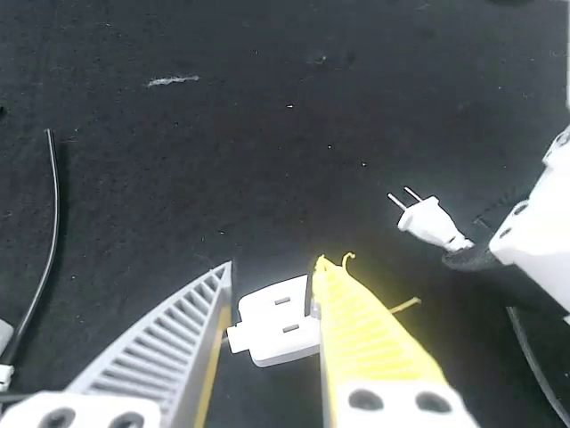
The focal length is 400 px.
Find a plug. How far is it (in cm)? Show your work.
Pixel: (424, 218)
Edges: (421, 240), (438, 199)
Apparent span = √((438 - 421)² + (240 - 199)²) = 44 px
Real span ≈ 2.1 cm
Distance from the camera = focal length × real span / apparent span = 400 × 2.1 / 44 = 19.1 cm
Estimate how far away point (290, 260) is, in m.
0.200
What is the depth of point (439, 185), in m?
0.228
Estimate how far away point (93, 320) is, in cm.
18.1
